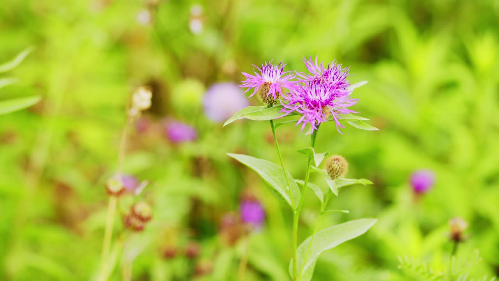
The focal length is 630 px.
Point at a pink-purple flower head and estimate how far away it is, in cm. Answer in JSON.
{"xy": [319, 103], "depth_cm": 37.0}
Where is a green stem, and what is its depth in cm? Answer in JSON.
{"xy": [289, 189], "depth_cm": 37.6}
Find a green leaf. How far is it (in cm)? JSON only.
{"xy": [272, 177], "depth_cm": 38.6}
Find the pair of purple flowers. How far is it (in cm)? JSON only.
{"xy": [306, 90], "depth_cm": 37.2}
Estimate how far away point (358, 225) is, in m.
0.394
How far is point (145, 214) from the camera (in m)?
0.469
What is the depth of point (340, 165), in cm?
39.3
